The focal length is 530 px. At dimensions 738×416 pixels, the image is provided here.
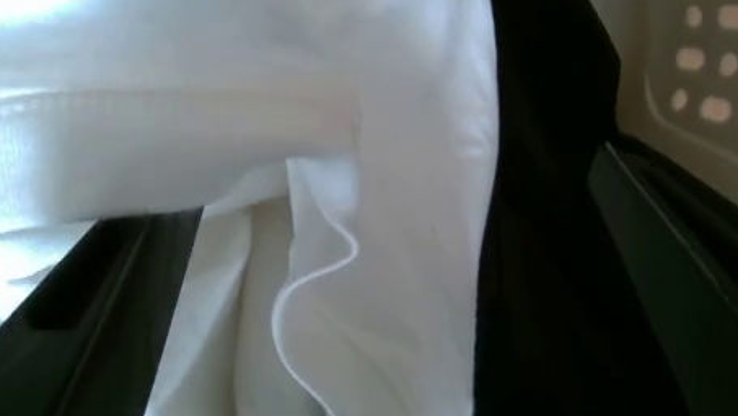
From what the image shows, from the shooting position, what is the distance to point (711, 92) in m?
0.370

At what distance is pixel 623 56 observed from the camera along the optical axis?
1.384ft

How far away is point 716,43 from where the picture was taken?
361mm

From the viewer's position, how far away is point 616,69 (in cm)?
38.9

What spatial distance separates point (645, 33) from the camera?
1.328 ft

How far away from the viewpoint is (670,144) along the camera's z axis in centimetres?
40.1

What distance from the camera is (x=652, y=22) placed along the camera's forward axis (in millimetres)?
397

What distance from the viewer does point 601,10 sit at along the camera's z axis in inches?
16.34

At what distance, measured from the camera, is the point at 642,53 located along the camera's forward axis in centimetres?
41.3
